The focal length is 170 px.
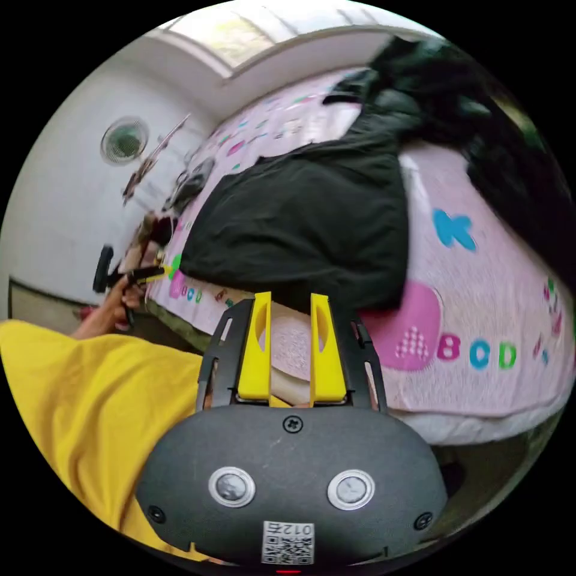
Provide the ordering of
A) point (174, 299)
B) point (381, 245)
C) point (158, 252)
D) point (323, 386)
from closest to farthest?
1. point (323, 386)
2. point (381, 245)
3. point (174, 299)
4. point (158, 252)

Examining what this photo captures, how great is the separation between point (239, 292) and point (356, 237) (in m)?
0.240

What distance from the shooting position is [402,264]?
0.548 feet

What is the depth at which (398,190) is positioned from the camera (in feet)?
0.590

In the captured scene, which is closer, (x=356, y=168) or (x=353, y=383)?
(x=353, y=383)

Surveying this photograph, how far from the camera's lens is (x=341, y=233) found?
21.3cm

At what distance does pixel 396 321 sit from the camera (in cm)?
17.6

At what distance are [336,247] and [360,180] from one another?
0.425 ft

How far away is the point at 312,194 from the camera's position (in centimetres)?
25.2

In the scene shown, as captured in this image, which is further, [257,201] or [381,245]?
[257,201]

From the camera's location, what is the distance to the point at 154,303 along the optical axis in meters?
0.588

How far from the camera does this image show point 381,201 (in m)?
0.191

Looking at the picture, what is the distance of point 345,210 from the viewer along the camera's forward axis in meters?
0.215

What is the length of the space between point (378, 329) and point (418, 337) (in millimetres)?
51

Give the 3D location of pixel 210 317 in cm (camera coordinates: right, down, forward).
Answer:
(-18.0, 5.2, 36.0)

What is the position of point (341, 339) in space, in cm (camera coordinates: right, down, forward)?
(2.6, 2.3, 8.1)

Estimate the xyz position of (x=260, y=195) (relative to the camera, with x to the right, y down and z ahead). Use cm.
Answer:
(-6.2, -21.7, 33.0)

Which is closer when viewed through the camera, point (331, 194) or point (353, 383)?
point (353, 383)

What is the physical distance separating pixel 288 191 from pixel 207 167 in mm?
703

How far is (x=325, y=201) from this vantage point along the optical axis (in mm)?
236

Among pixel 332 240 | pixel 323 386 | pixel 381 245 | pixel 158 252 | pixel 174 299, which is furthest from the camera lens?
pixel 158 252

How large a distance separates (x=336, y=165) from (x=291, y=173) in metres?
0.100

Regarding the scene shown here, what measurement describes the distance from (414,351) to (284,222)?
0.268 m
